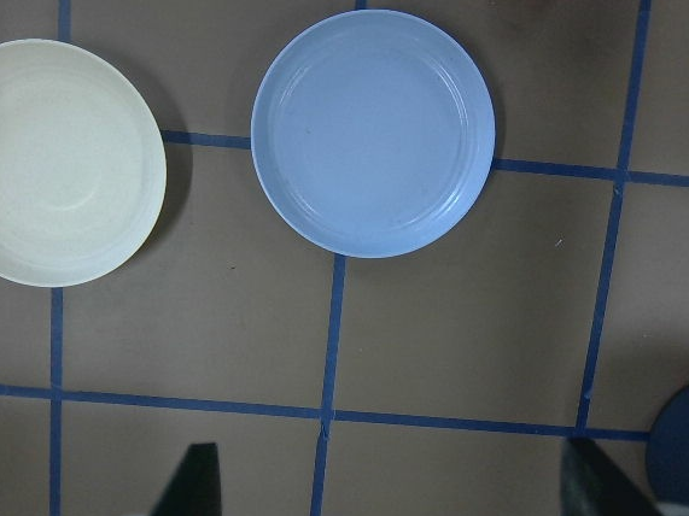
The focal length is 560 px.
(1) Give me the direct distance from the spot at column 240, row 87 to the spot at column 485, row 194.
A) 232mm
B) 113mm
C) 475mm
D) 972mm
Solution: A
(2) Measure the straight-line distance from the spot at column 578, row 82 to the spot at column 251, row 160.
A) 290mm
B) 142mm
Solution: A
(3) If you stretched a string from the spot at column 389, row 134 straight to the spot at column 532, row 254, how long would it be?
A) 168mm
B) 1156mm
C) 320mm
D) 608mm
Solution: A
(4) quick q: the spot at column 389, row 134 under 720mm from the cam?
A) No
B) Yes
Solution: B
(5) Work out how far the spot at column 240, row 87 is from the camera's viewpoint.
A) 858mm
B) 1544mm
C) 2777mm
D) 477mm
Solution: D
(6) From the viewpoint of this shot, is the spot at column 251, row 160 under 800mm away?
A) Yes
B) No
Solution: A
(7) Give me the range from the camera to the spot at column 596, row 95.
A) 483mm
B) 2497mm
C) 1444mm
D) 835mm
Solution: A
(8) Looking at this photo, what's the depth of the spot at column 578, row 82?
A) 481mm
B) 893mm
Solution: A
